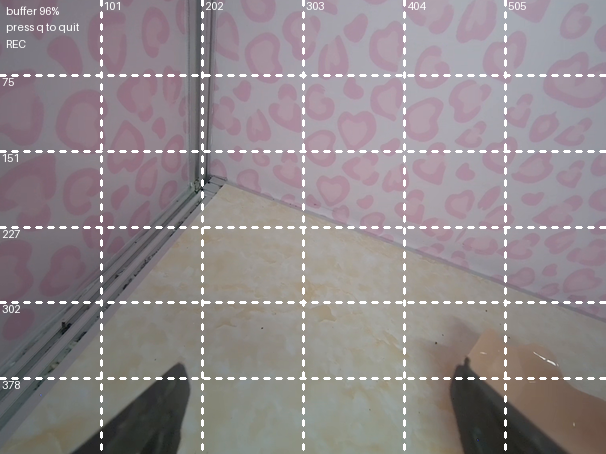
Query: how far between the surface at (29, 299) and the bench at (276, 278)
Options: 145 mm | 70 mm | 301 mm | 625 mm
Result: 301 mm
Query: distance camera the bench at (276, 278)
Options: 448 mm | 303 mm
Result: 448 mm
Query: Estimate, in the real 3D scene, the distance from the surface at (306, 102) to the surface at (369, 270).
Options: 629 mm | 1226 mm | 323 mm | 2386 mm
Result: 323 mm
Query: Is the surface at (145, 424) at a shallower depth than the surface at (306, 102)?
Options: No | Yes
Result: Yes
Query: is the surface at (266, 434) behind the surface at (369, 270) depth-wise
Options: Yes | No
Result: No
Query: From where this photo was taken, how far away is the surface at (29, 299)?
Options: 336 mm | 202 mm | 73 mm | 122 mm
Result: 336 mm
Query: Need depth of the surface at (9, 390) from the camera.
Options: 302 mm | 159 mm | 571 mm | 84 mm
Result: 302 mm
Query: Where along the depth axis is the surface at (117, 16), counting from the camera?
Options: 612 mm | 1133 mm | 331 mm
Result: 331 mm
